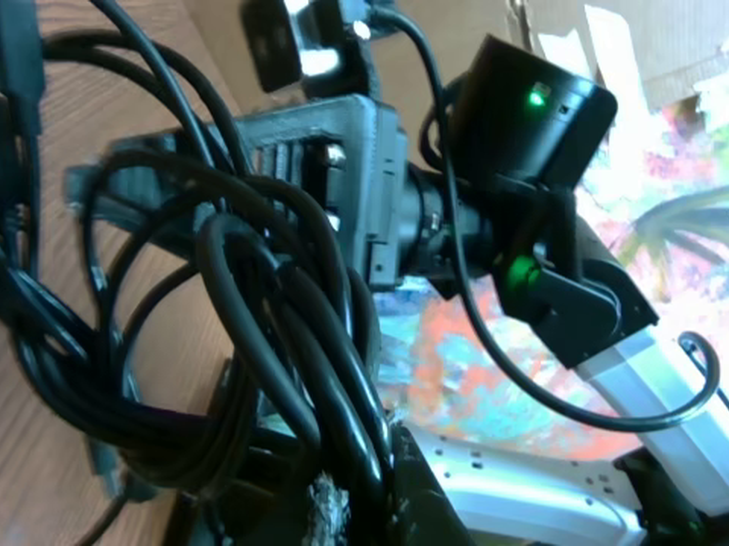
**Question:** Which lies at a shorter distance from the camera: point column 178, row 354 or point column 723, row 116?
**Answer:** point column 178, row 354

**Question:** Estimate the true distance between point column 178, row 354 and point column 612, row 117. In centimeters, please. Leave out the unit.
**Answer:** 38.8

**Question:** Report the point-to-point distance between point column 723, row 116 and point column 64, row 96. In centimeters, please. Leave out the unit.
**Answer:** 89.8

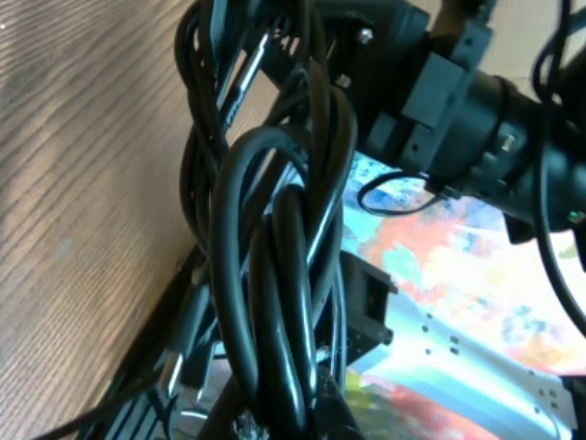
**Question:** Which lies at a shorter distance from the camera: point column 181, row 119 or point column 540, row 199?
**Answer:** point column 540, row 199

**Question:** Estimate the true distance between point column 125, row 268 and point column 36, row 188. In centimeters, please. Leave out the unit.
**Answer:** 9.9

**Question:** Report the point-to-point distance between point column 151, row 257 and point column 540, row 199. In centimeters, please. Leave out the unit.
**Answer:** 26.9

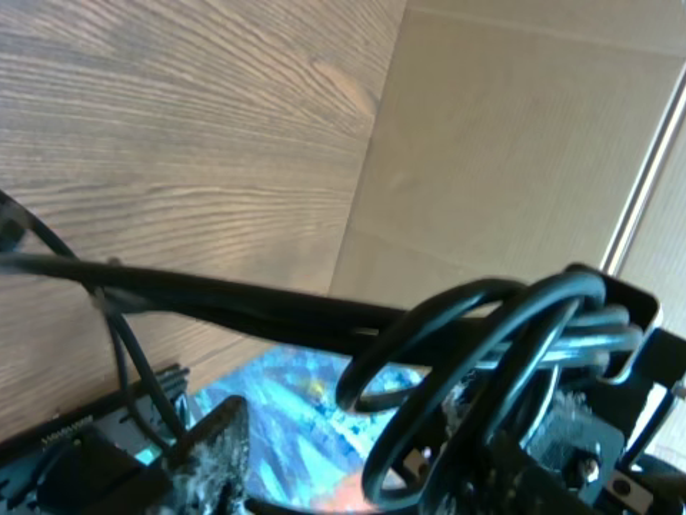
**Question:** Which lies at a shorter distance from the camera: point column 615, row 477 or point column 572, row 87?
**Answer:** point column 615, row 477

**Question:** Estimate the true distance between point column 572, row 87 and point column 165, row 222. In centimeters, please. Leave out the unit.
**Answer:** 60.8

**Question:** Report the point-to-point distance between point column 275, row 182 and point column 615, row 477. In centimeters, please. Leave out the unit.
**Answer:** 48.6

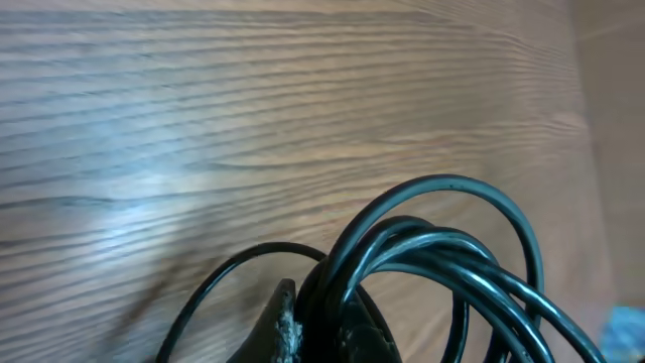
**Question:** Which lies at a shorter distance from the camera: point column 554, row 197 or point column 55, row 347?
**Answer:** point column 55, row 347

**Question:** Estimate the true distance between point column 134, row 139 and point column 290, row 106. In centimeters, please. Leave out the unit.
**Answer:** 9.5

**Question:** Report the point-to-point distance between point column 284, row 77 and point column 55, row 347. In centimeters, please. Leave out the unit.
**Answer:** 17.7

